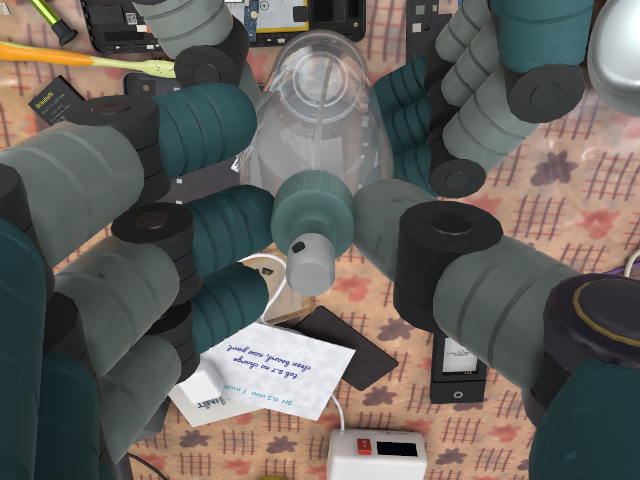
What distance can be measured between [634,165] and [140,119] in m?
0.460

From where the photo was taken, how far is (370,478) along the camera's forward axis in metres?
0.625

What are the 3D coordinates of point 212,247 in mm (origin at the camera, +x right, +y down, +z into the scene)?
(-35, 2, 178)

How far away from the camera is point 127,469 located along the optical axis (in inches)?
22.54

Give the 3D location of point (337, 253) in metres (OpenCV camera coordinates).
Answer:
(0.006, 0.005, 0.193)

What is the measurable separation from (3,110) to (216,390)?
0.325 meters

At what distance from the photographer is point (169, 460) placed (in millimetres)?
686

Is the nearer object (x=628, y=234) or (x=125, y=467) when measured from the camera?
(x=628, y=234)

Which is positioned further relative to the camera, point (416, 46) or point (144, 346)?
point (416, 46)

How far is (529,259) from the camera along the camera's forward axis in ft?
0.484

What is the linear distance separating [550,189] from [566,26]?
324 millimetres

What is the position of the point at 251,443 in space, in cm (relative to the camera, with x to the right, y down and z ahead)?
(-8.4, 25.0, 66.9)

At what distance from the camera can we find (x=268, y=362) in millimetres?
570

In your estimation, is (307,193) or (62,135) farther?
(307,193)

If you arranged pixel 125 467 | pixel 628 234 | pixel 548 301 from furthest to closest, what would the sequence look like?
pixel 125 467
pixel 628 234
pixel 548 301

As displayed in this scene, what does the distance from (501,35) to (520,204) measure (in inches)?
12.40

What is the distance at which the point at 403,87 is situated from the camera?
30.3 centimetres

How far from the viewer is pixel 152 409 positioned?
0.175 m

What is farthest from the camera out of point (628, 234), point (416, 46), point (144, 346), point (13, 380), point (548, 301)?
point (628, 234)

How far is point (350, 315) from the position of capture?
562 mm

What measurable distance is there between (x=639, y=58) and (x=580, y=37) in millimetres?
289

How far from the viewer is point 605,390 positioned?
0.108 m

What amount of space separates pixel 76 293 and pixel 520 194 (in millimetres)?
427
